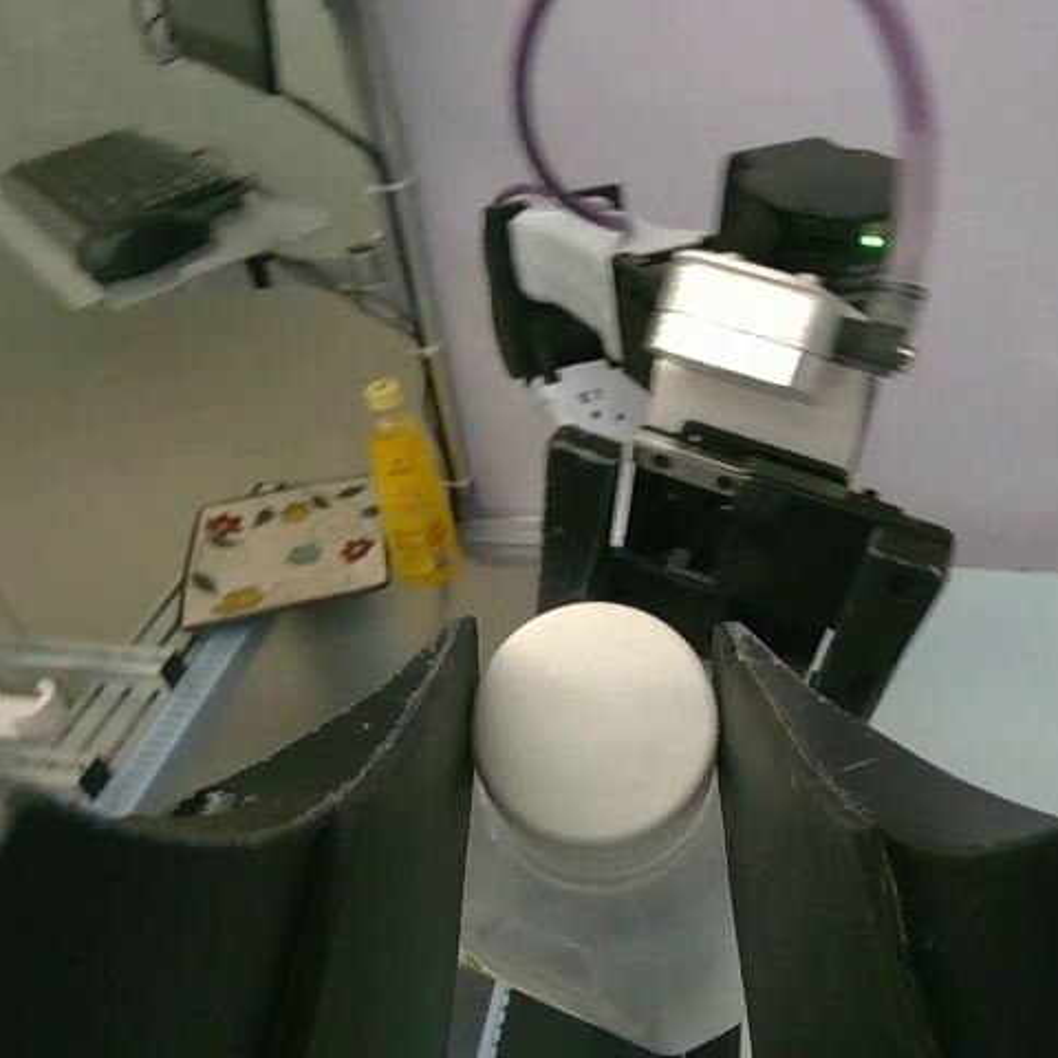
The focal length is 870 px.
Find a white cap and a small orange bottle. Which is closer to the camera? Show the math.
White cap: at (594, 706), depth ≈ 13.9 cm
Small orange bottle: at (413, 501), depth ≈ 83.2 cm
Compare the depths: 13.9 < 83.2
Closer: white cap
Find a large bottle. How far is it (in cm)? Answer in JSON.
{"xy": [585, 832], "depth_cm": 12.8}
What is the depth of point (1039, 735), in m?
0.702
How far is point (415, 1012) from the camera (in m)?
0.095
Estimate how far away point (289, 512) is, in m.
1.002
